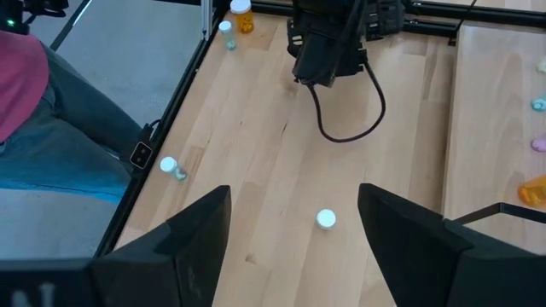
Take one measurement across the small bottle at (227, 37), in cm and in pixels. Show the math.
Real size ≈ 6.2 cm
Opposite edges: (223, 21), (230, 49)
Size in the image = √((230 - 223)² + (49 - 21)²) = 29 px
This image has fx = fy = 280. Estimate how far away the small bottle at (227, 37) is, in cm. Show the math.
Distance = focal length · real size / size in the image = 280 · 6.2 / 29 = 59.9 cm
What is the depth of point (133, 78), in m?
1.69
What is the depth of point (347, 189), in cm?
47.9
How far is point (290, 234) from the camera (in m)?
0.46
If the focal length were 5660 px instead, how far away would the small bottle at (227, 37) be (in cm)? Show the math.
Distance = focal length · real size / size in the image = 5660 · 6.2 / 29 = 1210.1 cm
